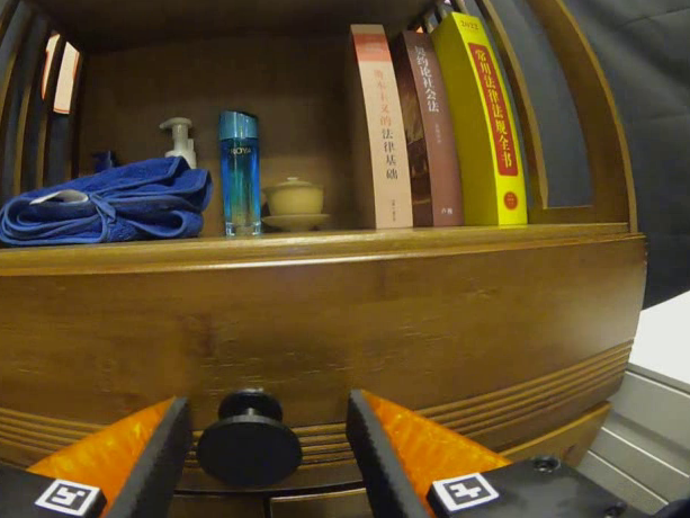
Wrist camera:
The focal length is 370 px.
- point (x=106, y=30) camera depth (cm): 38.7
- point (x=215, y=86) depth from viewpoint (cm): 48.9
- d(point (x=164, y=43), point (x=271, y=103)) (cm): 22.8
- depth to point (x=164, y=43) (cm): 45.5
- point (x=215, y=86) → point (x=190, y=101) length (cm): 4.9
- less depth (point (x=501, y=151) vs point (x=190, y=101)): point (x=501, y=151)
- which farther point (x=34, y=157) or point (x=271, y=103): point (x=271, y=103)
